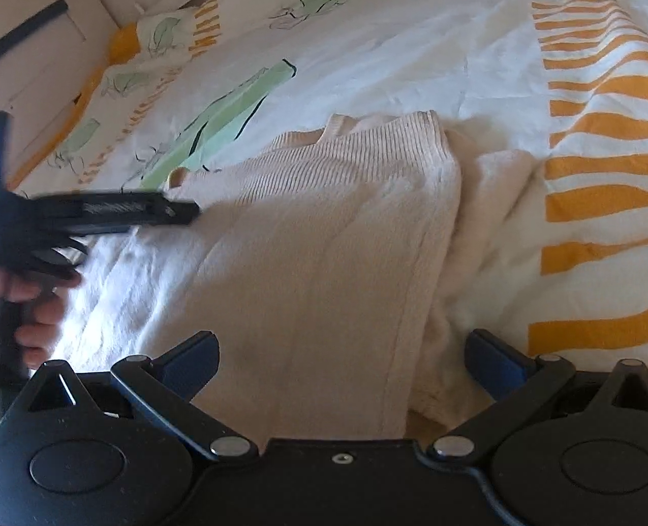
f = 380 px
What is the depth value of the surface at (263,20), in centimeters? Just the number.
78.7
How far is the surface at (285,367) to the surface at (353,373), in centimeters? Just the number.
3.1
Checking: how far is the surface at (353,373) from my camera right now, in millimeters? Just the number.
124
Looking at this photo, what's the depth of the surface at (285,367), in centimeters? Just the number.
14.2
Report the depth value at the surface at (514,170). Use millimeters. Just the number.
145
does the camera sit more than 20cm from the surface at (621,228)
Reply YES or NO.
NO
